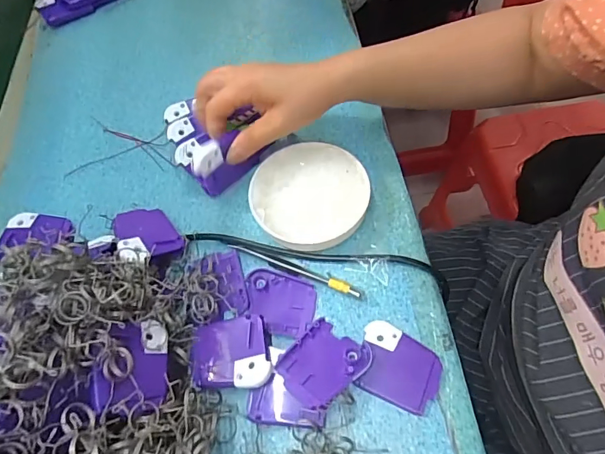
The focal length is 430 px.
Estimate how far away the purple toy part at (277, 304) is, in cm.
36.0
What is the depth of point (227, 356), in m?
0.321
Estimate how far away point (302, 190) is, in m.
0.387
